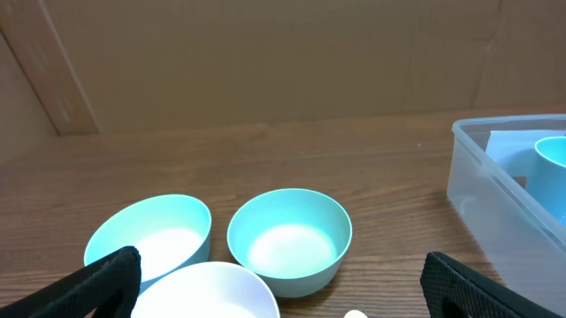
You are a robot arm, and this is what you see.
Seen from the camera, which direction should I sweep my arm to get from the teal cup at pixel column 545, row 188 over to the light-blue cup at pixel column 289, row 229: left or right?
left
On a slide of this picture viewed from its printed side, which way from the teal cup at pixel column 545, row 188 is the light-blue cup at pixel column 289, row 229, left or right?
left
